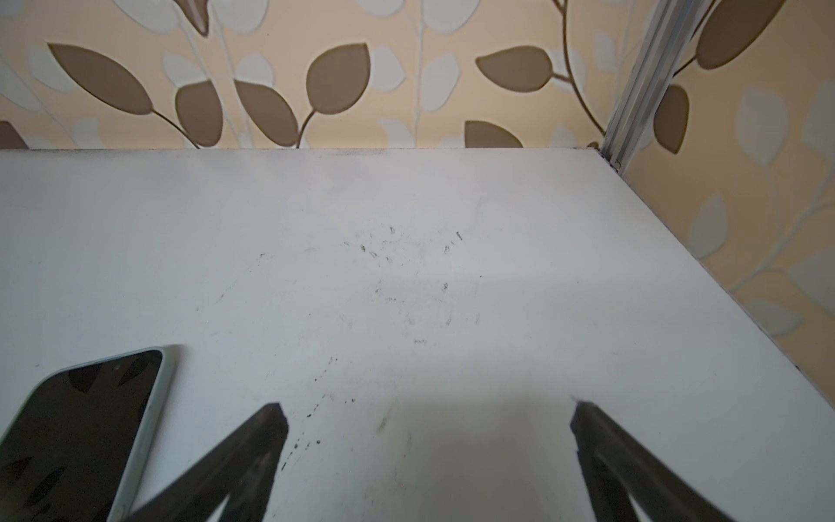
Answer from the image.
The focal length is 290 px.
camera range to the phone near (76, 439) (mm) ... 170
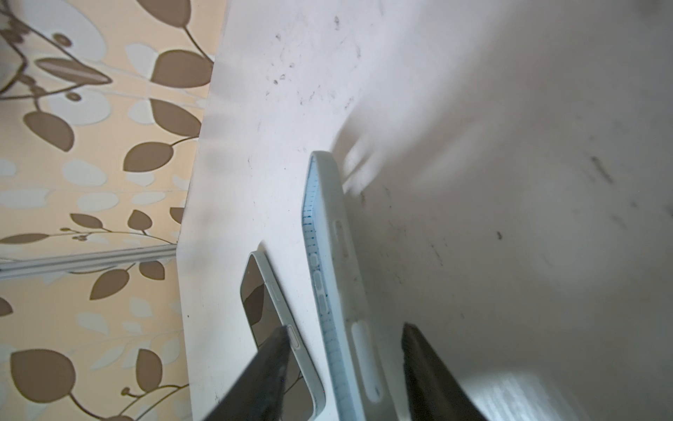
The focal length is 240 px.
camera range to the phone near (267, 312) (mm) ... 229
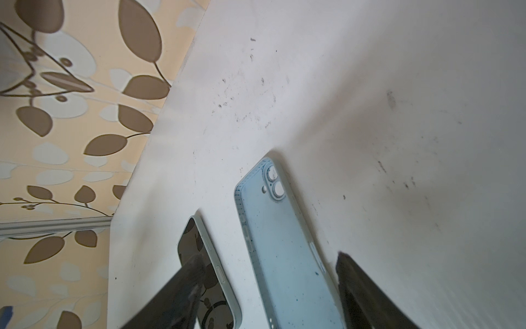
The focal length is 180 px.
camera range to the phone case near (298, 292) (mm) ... 159
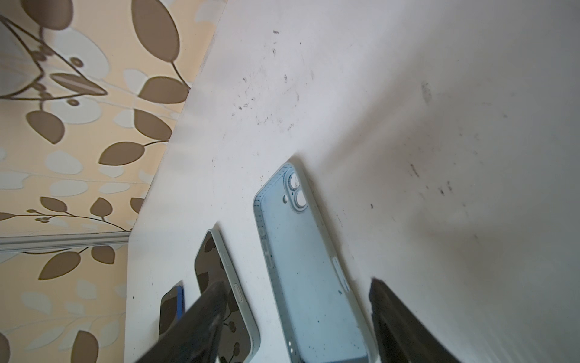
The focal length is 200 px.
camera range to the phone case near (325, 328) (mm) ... 152
